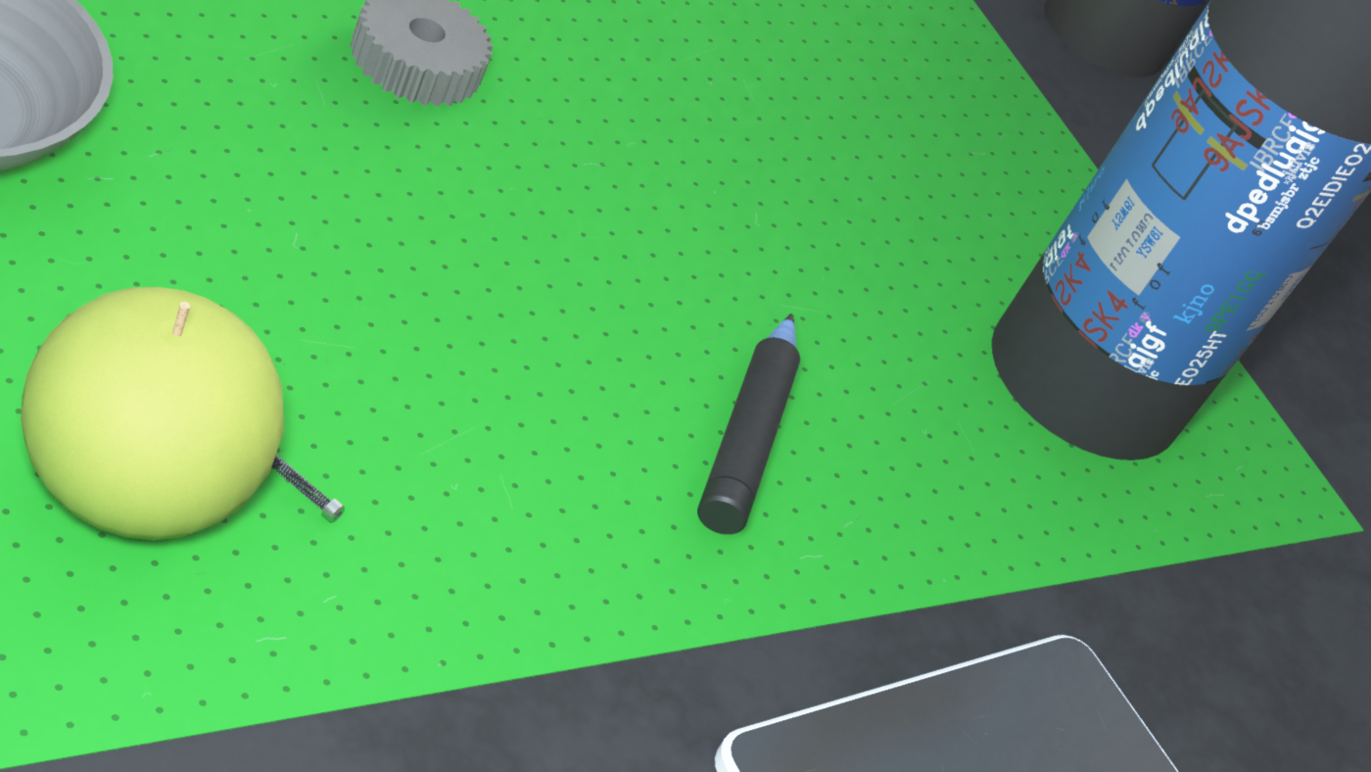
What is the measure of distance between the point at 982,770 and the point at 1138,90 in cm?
40.8

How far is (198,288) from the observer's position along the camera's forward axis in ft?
2.071

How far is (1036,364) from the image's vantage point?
2.381 feet

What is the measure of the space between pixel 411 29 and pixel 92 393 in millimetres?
259

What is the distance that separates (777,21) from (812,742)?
0.358 m

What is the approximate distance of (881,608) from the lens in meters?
0.644

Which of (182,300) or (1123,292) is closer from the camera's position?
(182,300)

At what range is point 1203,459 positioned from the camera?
2.468 feet

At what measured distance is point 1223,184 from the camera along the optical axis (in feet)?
2.146

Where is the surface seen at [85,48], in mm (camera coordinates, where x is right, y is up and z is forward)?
(-186, 105, 651)

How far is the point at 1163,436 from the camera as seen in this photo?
2.404 feet

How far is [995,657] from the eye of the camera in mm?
636

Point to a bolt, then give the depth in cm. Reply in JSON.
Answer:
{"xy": [309, 491], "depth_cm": 58.8}

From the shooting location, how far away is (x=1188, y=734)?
656 millimetres

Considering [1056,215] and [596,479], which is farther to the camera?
[1056,215]

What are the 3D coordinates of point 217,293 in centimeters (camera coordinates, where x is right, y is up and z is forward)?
(-14.1, 2.8, 63.3)

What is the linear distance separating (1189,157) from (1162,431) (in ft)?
0.371

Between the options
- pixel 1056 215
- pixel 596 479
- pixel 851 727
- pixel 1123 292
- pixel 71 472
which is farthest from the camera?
pixel 1056 215
